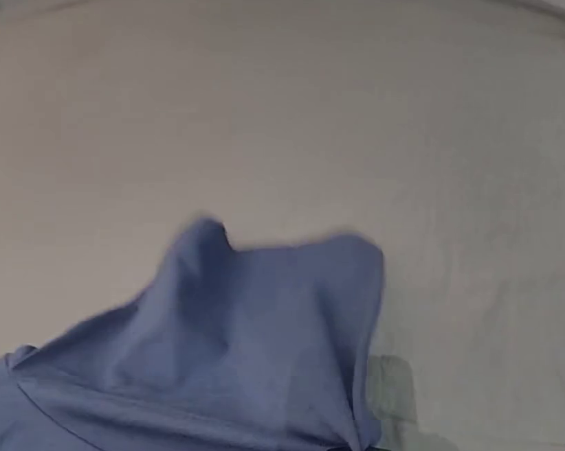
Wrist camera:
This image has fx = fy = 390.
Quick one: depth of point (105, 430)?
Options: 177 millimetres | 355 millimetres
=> 177 millimetres
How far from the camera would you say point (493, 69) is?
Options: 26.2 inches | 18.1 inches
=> 18.1 inches
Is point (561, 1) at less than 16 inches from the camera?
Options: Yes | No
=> No
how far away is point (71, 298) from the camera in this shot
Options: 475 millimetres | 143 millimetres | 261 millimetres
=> 261 millimetres
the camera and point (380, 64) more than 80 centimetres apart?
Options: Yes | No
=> No
